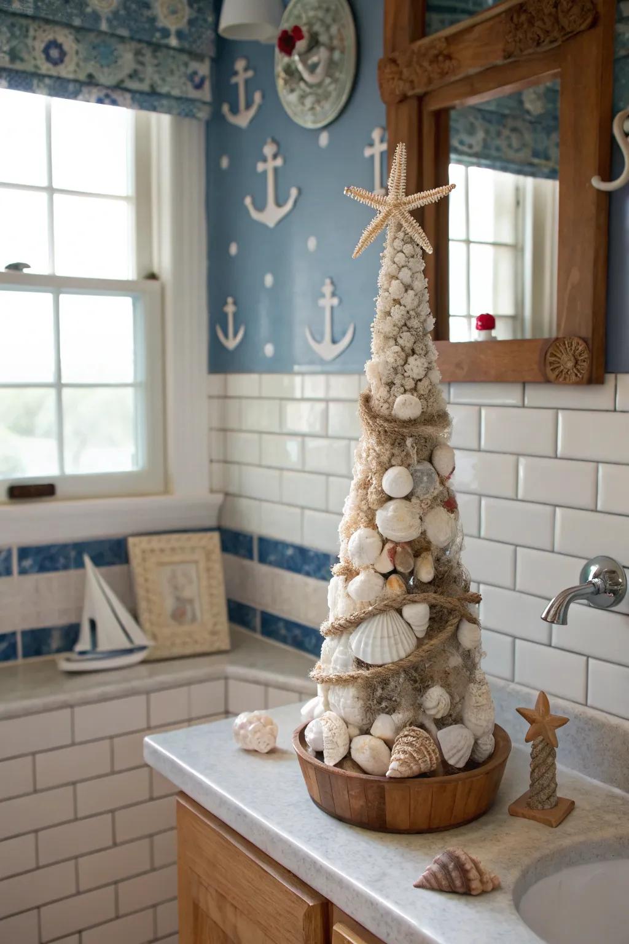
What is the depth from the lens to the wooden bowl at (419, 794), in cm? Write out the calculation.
Edges: (293, 746), (512, 746)
True size across the line of sight ≈ 30.3 cm
Size in the image = 512 - 293 = 219 px
Focal length ≈ 930 px
Depth = focal length × true size / size in the image = 930 × 30.3 / 219 = 128.7 cm
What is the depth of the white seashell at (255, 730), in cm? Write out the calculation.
Edges: (233, 732), (278, 732)
True size across the line of sight ≈ 7.6 cm
Size in the image = 278 - 233 = 45 px
Depth = focal length × true size / size in the image = 930 × 7.6 / 45 = 157.1 cm
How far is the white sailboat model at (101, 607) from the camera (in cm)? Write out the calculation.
Edges: (87, 555), (87, 672)
True size across the line of sight ≈ 30.2 cm
Size in the image = 672 - 555 = 117 px
Depth = focal length × true size / size in the image = 930 × 30.2 / 117 = 240.1 cm
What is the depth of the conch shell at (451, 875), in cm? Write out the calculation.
Edges: (419, 877), (500, 887)
True size across the line of sight ≈ 10.2 cm
Size in the image = √((500 - 419)² + (887 - 877)²) = 82 px
Depth = focal length × true size / size in the image = 930 × 10.2 / 82 = 115.7 cm
